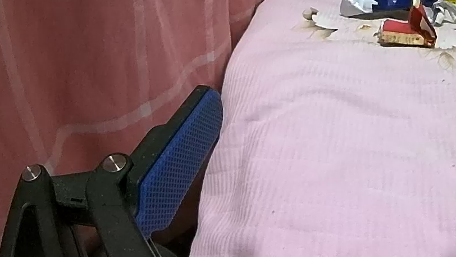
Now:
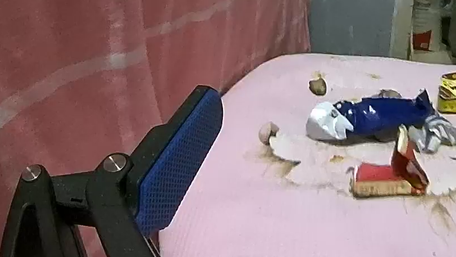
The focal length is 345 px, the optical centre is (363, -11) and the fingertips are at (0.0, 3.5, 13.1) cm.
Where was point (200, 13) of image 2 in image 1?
out of view
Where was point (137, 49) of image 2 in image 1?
out of view
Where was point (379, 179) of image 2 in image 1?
[399, 31]
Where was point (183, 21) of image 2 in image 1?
out of view
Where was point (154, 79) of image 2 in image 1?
out of view
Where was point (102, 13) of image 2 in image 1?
out of view
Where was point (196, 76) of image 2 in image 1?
out of view
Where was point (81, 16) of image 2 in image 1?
out of view
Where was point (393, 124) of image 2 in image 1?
[408, 4]
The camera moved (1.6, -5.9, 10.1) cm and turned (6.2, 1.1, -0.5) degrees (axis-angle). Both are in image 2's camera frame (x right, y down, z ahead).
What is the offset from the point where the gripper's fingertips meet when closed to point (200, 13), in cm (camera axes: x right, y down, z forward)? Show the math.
Match in image 1: out of view, so can't triangulate
Depth ≈ 29.5 cm
Right of the camera ≈ -15.1 cm
Down from the camera ≈ 2.2 cm
From the fingertips = (right, down, depth) - fingertips = (-15.1, 2.2, 29.5) - (0.0, 3.5, 13.1) = (-15.1, -1.3, 16.4) cm
Between the fingers? no
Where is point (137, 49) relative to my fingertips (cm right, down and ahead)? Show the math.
Match in image 1: out of view, so can't triangulate
Depth ≈ 18.8 cm
Right of the camera ≈ -14.8 cm
Down from the camera ≈ 3.9 cm
From the fingertips = (right, down, depth) - fingertips = (-14.8, 3.9, 18.8) - (0.0, 3.5, 13.1) = (-14.8, 0.4, 5.7) cm
Between the fingers? no
